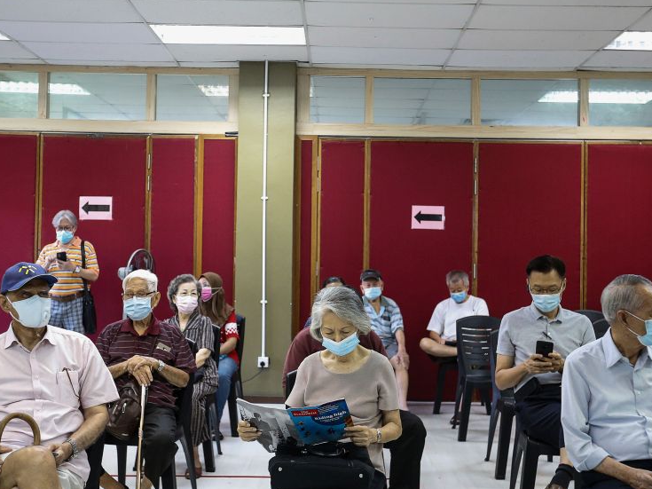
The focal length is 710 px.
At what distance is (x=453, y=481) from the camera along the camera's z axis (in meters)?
4.60

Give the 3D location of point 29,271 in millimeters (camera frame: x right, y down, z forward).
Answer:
(-1212, 109, 2923)

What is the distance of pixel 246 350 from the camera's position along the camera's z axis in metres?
7.23

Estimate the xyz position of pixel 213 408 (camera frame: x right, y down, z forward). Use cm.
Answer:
(-83, 121, 525)

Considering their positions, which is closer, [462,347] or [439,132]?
[462,347]

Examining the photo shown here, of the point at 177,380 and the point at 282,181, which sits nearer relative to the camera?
the point at 177,380

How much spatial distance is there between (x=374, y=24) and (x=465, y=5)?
826mm

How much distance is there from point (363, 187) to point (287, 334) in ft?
5.65

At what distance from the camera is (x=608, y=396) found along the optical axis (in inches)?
108

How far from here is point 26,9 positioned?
5.68 meters

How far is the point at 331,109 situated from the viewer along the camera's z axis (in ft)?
24.5

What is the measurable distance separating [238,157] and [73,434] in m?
4.76

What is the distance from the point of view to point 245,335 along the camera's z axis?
727 cm

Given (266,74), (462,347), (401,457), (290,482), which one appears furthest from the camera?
(266,74)

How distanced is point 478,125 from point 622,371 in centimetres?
501

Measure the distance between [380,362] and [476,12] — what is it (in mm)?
3611

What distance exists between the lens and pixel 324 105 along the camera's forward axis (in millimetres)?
7499

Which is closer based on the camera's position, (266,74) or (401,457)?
(401,457)

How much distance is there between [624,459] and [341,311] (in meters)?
1.24

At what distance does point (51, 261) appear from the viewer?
6.71 m

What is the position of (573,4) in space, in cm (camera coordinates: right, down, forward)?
(189, -183, 539)

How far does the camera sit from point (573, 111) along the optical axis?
7484mm

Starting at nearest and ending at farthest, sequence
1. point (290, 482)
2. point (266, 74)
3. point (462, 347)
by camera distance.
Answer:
point (290, 482)
point (462, 347)
point (266, 74)
